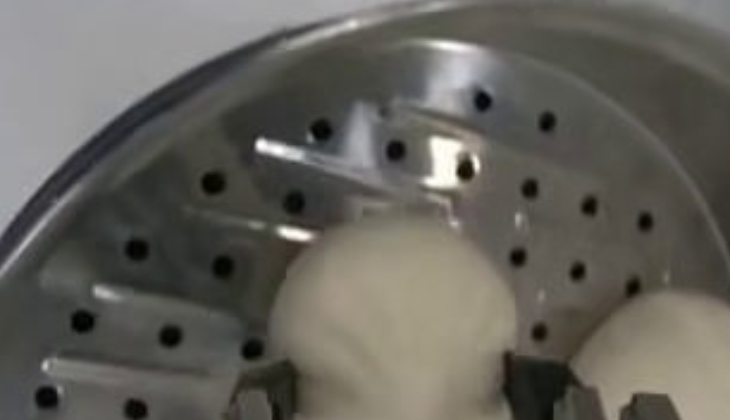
Q: Looking at this photo, is point 5,278 or point 492,82 farther from where the picture was taken?
A: Point 492,82.
Q: Point 370,163 and point 5,278: distance?
A: 114mm.
Q: What distance is point 370,163 from the camera at?
A: 240mm.
Q: If I'm looking through this camera, how far away is point 721,242?
A: 282mm.
Q: From the camera's point of view, is point 688,218 more than 600mm away?
A: No.
Q: How much is the distance from point 230,280 to point 492,82?
A: 102mm.
Q: Distance between point 721,242 and point 547,132 please
A: 81mm.
